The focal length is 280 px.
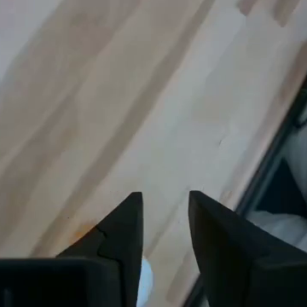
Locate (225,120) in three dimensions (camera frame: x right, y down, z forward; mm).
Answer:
(70, -32, 273)

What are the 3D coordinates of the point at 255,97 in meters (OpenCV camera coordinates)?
(0.104, -0.057, 0.287)

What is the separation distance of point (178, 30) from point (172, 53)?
22mm

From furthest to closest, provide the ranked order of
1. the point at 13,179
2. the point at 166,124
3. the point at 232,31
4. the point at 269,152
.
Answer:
1. the point at 269,152
2. the point at 232,31
3. the point at 166,124
4. the point at 13,179

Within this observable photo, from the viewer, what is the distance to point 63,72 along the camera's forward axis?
20.9 cm

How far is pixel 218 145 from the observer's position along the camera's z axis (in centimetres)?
27.0

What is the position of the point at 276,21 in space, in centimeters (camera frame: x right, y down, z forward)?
(12.9, -13.9, 29.6)

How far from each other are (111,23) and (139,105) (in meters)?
0.070

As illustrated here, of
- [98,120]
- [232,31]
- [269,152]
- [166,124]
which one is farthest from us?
[269,152]

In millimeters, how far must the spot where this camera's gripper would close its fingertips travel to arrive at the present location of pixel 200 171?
158

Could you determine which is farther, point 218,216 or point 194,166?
point 194,166

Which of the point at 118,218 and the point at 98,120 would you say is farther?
the point at 98,120

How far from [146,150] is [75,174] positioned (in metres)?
0.063

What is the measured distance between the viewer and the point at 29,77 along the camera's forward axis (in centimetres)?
19.9

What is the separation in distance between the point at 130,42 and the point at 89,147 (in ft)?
0.308

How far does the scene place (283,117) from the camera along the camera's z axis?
0.998ft

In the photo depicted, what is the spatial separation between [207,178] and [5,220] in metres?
0.176

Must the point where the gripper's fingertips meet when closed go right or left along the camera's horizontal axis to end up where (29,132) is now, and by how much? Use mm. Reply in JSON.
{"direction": "left", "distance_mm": 97}

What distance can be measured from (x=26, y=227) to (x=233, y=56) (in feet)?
0.792

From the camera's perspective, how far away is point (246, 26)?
0.280m

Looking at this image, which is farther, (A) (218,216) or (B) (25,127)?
(B) (25,127)

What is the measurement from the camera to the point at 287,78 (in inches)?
12.01

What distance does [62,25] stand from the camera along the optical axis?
208 millimetres

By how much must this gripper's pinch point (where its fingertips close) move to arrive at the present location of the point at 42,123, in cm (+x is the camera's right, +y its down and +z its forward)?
(-8.9, -4.3, 9.4)

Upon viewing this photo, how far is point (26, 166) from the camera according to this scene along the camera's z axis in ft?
0.656

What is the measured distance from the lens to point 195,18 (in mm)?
256

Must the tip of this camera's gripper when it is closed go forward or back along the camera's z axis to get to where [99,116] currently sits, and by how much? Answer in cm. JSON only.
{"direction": "forward", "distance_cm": 11.2}
